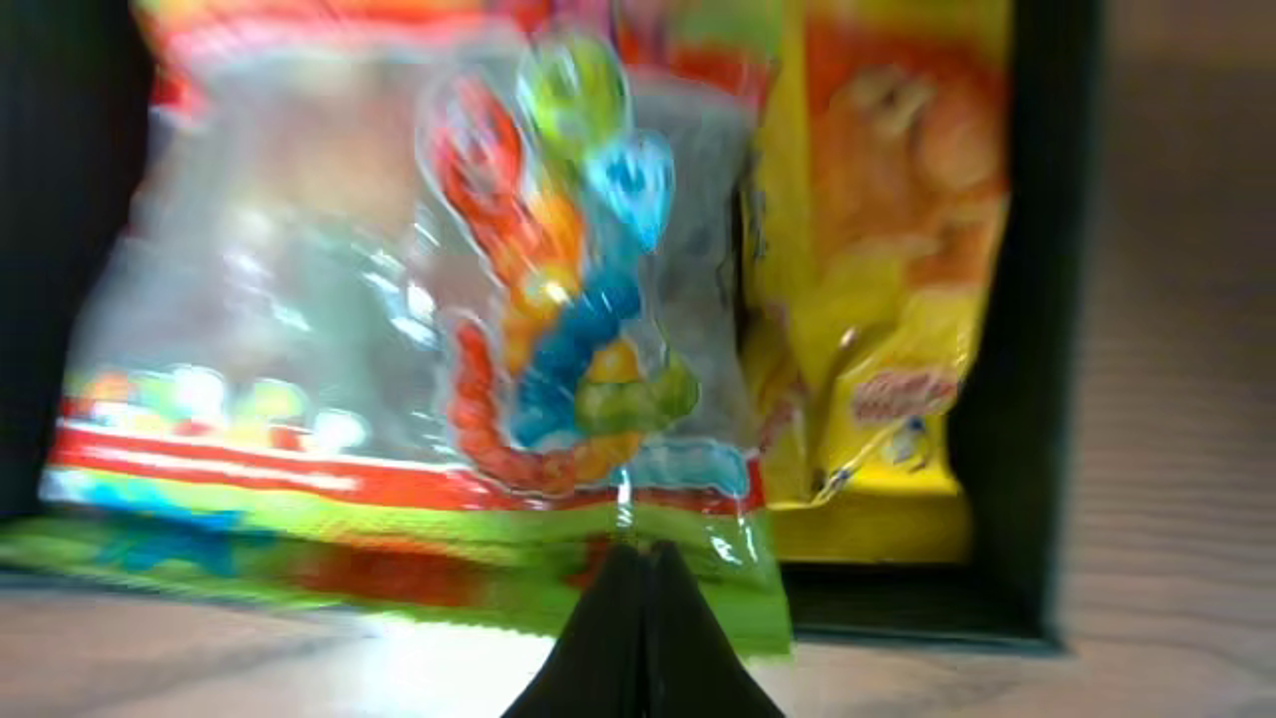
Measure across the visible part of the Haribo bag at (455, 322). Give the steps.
Real size ~ 12.0 cm
Edges: (82, 320), (732, 325)
Size in the image = sqrt((732 - 82)**2 + (325 - 320)**2) = 650 px
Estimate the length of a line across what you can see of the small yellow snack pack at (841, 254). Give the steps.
Real size ~ 4.4 cm
Edges: (746, 254), (993, 254)
Size in the image = 993 - 746 = 247 px
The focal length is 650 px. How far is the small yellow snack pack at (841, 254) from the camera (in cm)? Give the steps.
Depth = focal length * real size / size in the image = 650 * 4.4 / 247 = 11.6 cm
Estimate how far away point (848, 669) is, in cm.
19.3
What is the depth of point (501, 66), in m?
0.106
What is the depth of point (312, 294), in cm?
11.1
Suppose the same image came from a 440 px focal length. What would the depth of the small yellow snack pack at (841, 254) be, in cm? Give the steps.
Depth = focal length * real size / size in the image = 440 * 4.4 / 247 = 7.8 cm
